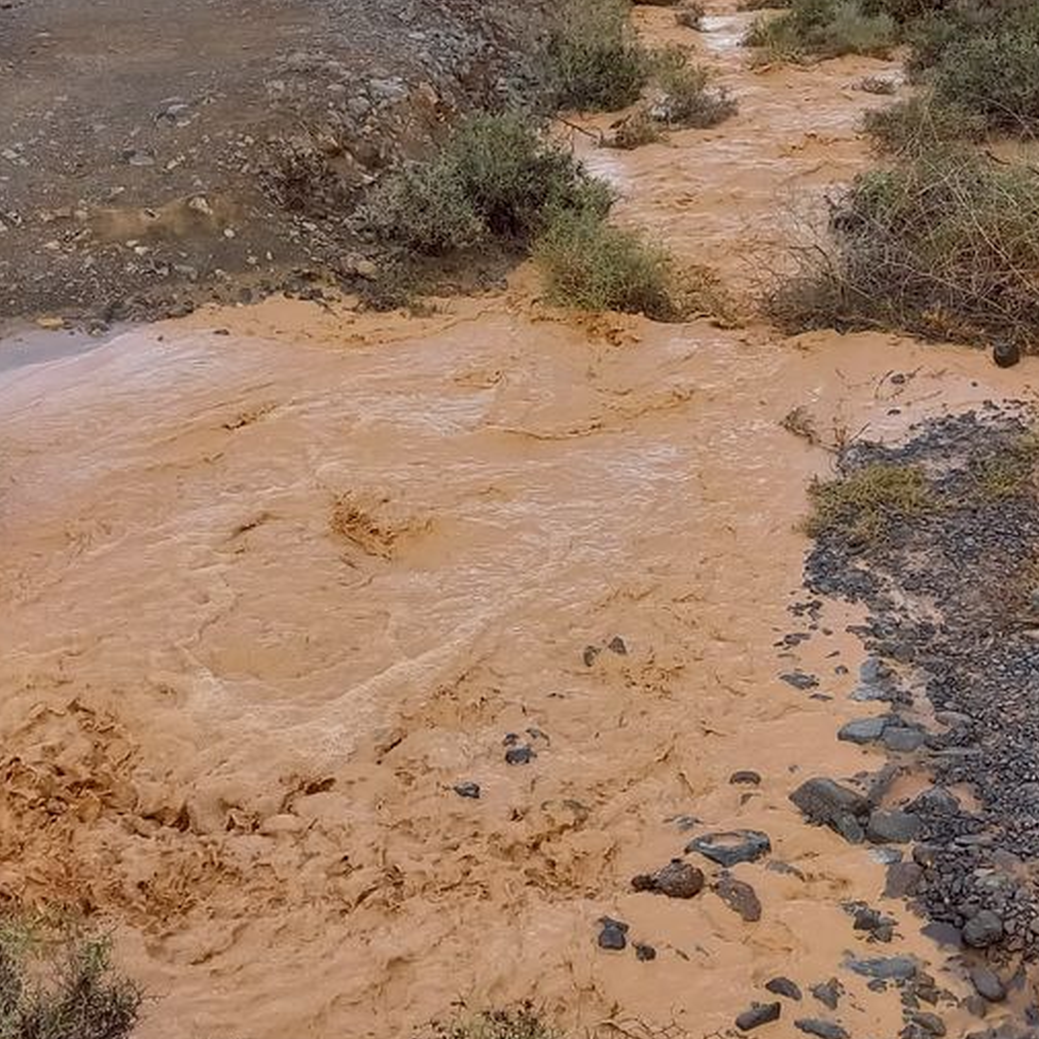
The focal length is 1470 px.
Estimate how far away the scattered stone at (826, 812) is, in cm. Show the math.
Edge pixels: (790, 794), (868, 827)
Real size ≈ 26.2 cm
Size in the image = √((868 - 790)² + (827 - 794)²) = 85 px
Distance from the camera = focal length · real size / size in the image = 1470 · 26.2 / 85 = 453.1 cm
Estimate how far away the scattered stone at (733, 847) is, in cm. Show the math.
Edge pixels: (687, 852), (770, 846)
Real size ≈ 25.3 cm
Size in the image = √((770 - 687)² + (852 - 846)²) = 83 px
Distance from the camera = focal length · real size / size in the image = 1470 · 25.3 / 83 = 448.1 cm
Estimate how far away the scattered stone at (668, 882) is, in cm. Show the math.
Edge pixels: (632, 878), (705, 881)
Real size ≈ 21.5 cm
Size in the image = √((705 - 632)² + (881 - 878)²) = 73 px
Distance from the camera = focal length · real size / size in the image = 1470 · 21.5 / 73 = 432.9 cm
